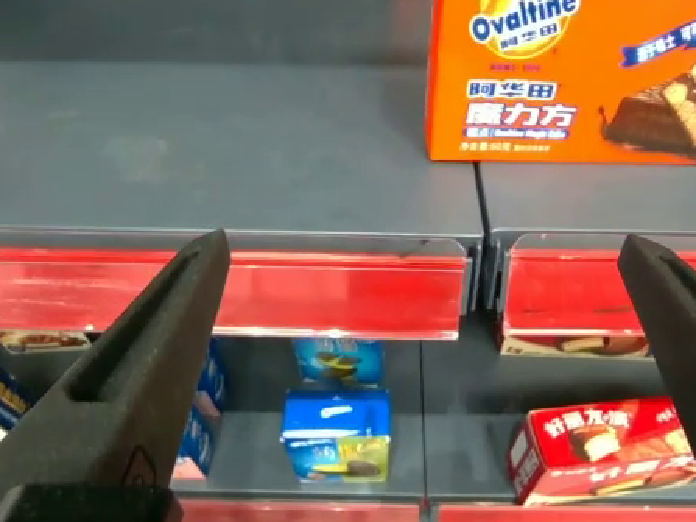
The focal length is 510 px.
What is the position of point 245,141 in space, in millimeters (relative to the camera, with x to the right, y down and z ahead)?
(-49, -58, 253)

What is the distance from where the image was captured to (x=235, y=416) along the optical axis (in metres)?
0.570

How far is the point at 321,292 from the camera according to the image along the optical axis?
212 mm

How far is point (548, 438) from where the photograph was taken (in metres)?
0.431

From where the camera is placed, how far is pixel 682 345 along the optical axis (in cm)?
9.3

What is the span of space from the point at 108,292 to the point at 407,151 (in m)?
0.144

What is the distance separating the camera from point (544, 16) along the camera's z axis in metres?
0.177

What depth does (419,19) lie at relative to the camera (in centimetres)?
32.0

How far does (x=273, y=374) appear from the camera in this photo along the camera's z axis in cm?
59.7

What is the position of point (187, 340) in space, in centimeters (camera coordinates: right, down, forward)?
(-3.0, 1.5, 9.8)

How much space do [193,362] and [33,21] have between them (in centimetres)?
34.7

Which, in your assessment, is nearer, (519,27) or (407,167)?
(519,27)

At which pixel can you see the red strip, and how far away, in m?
(332, 281), 0.209 m

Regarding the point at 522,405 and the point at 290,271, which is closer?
the point at 290,271

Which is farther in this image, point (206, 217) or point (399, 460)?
point (399, 460)

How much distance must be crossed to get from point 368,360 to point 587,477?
0.763 feet

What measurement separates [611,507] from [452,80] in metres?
0.471

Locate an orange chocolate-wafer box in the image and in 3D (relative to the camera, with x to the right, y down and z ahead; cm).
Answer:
[659,70], at (12.0, -7.4, 18.8)

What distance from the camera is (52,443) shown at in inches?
2.80
